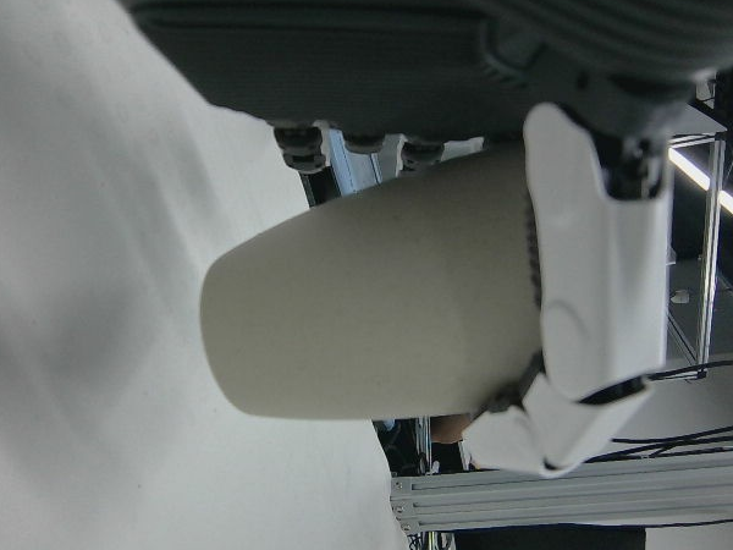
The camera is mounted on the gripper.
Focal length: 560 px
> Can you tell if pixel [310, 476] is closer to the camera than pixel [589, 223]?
no
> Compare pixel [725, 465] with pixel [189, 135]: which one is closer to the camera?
pixel [189, 135]
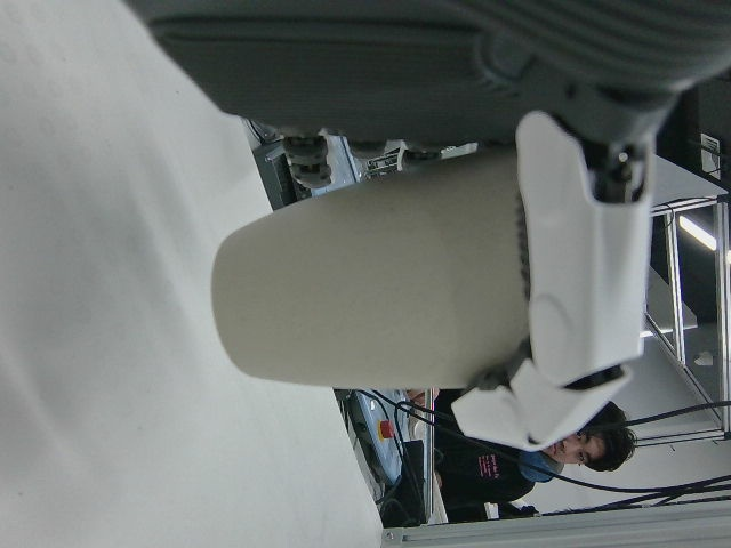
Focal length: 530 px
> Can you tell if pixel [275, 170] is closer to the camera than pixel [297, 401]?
no
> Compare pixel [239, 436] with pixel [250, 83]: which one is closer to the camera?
pixel [250, 83]
